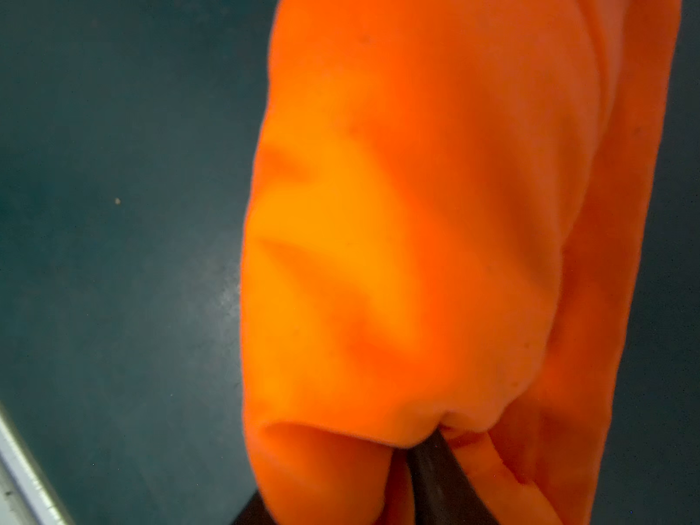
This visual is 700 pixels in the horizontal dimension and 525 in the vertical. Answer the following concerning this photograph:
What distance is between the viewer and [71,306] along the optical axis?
0.452 feet

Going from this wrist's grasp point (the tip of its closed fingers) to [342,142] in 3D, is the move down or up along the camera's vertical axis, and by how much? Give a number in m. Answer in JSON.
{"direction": "up", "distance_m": 0.073}

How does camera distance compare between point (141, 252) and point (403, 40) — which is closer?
point (403, 40)

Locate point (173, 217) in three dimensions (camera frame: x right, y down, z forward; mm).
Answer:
(-79, -19, 131)

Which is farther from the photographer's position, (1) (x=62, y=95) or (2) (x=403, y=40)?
(1) (x=62, y=95)

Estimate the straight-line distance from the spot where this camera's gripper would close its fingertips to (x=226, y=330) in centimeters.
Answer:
6.7

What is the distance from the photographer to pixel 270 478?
0.202 feet

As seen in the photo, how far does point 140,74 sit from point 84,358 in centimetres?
12.5

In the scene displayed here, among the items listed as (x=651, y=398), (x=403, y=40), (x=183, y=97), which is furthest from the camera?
(x=183, y=97)

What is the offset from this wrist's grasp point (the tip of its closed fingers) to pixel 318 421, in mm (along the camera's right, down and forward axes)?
(-7, -19, -34)

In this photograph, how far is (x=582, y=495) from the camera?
0.317 feet

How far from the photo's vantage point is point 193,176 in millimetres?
131

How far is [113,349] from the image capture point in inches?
5.32

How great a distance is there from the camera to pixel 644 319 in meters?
0.108

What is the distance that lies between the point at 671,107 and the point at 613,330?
81 mm

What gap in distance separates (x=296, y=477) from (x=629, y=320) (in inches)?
4.94

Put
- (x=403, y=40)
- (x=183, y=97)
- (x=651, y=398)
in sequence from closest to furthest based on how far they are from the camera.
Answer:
(x=403, y=40) → (x=651, y=398) → (x=183, y=97)

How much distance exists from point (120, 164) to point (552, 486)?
209 mm

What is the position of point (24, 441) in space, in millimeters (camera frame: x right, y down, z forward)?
(-157, 80, 142)

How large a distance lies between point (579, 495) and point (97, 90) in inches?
9.65

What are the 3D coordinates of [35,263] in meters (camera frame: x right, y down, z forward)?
(-0.150, 0.000, 0.140)

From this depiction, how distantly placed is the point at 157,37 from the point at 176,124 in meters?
0.039

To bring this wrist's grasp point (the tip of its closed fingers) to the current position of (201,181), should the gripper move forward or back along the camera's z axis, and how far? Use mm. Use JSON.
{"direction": "forward", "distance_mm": 35}

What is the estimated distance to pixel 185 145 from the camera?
0.131 meters

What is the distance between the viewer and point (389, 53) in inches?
2.27

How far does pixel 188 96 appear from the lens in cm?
13.1
